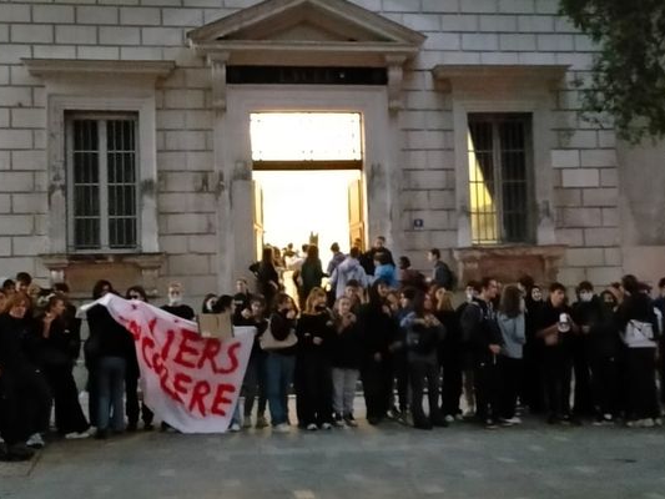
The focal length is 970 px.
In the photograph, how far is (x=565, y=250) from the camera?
61.7 ft

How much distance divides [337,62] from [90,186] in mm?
5180

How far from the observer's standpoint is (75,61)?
17361mm

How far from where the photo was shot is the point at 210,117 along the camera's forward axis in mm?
17954

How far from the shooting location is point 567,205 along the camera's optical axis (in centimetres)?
1901

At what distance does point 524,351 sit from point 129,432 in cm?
537

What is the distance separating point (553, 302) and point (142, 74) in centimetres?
885

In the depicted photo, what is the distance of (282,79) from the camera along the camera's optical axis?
18.3 metres

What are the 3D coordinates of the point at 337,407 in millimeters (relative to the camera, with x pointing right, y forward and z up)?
(66, 12758, -2084)

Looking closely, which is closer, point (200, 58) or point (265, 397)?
point (265, 397)

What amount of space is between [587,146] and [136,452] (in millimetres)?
11766

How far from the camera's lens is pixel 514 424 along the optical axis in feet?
41.6

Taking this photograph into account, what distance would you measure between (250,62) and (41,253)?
515 centimetres

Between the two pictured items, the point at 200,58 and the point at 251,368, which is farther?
the point at 200,58

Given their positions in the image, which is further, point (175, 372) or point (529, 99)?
point (529, 99)

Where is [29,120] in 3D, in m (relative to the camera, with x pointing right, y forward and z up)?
(-5.45, 17.40, 2.32)

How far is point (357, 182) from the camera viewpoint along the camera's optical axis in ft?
62.8

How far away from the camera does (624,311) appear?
12707 millimetres

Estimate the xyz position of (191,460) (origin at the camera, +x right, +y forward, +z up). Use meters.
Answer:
(-1.50, 10.28, -2.25)

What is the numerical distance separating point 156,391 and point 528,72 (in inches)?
404

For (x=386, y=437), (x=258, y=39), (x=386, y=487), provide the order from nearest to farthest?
(x=386, y=487) → (x=386, y=437) → (x=258, y=39)

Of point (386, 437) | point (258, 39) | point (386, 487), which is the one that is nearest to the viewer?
point (386, 487)

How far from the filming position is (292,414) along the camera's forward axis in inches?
544
